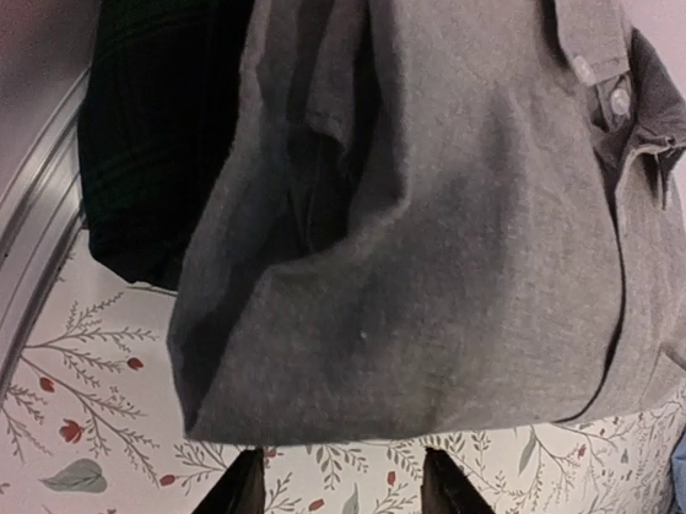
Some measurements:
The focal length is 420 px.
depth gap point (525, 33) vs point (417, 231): 3.2 cm
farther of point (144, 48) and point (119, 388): point (119, 388)
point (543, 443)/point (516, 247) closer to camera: point (516, 247)
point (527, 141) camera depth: 11.2 cm
